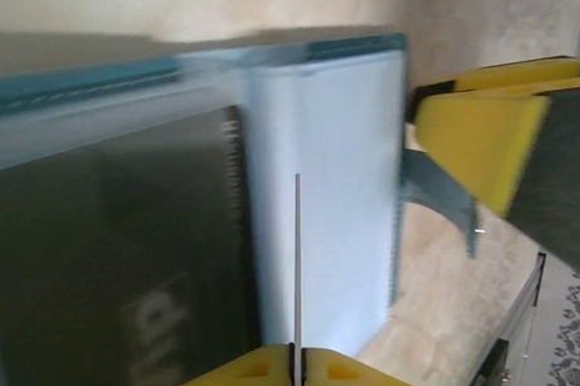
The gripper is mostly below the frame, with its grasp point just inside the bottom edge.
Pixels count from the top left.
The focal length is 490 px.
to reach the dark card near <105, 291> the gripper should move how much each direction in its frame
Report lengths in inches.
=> 1.3 inches to the left, 0.7 inches up and 0.0 inches forward
